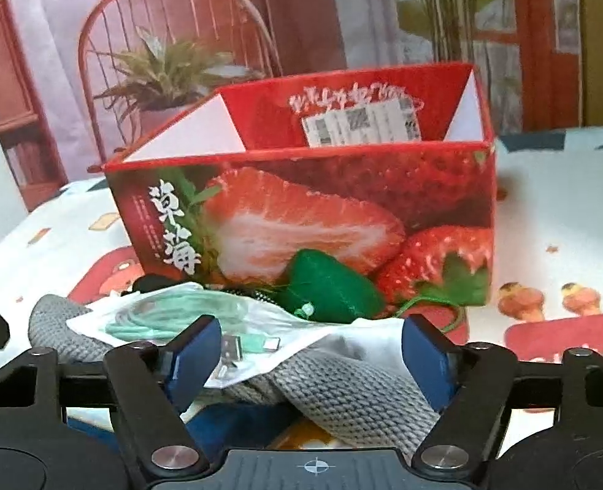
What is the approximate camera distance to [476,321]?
1.041 feet

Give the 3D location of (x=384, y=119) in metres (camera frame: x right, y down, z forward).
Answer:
(0.092, -0.138, 0.497)

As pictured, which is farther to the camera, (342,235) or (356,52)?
(356,52)

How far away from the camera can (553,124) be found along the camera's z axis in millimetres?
675

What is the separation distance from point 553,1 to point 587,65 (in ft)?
0.393

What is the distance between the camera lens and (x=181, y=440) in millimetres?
64

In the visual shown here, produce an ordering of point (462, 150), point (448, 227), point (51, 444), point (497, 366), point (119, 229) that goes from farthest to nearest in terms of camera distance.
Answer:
point (119, 229)
point (448, 227)
point (462, 150)
point (497, 366)
point (51, 444)

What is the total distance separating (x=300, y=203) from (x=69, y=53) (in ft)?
2.471

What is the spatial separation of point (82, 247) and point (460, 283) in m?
0.452

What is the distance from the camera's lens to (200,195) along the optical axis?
348 mm

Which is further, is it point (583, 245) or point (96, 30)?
point (96, 30)

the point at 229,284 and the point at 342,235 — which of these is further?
the point at 229,284

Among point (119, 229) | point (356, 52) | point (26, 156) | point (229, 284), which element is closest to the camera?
point (229, 284)

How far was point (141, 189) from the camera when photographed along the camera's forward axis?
0.365 metres

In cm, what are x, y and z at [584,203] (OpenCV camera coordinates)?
(28.7, -3.8, 40.6)

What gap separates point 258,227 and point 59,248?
357mm

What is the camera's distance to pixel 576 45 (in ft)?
1.939

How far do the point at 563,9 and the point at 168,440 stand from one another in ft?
2.519

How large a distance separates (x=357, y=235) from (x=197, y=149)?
248 mm

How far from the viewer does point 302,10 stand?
67.2 centimetres

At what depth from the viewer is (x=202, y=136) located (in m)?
0.503

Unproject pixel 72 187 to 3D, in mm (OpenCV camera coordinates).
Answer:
(-407, -97, 747)

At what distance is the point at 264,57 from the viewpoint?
73.1 cm
